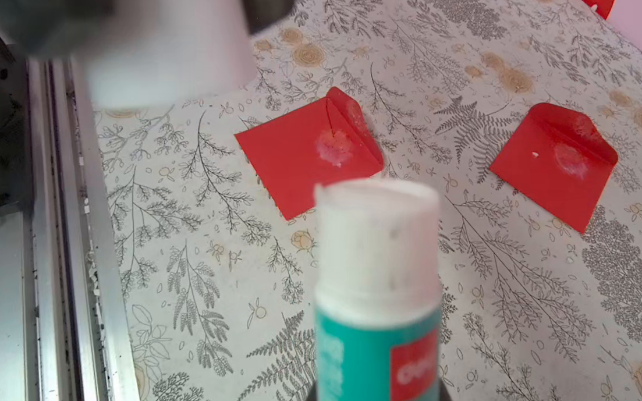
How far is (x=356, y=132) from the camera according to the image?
396mm

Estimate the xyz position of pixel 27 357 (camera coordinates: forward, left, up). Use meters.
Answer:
(0.293, 0.191, -0.095)

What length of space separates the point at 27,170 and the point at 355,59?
0.33 metres

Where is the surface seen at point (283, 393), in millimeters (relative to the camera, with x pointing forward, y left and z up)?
(269, 23, -118)

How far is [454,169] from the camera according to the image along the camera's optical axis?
1.252 feet

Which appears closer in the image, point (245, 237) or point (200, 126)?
point (245, 237)

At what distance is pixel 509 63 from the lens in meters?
0.47

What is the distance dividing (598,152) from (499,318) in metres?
0.22

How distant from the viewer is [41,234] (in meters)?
0.34

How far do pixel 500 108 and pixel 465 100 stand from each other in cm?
4.3

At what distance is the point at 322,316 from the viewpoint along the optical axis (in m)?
0.06

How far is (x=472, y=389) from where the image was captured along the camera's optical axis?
27.4 centimetres

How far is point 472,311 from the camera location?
0.995 ft

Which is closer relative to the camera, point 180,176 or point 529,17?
point 180,176

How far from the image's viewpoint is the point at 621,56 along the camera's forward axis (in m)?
0.49

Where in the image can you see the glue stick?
[375,322]

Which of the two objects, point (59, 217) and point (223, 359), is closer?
point (223, 359)

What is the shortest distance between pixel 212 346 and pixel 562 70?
498mm
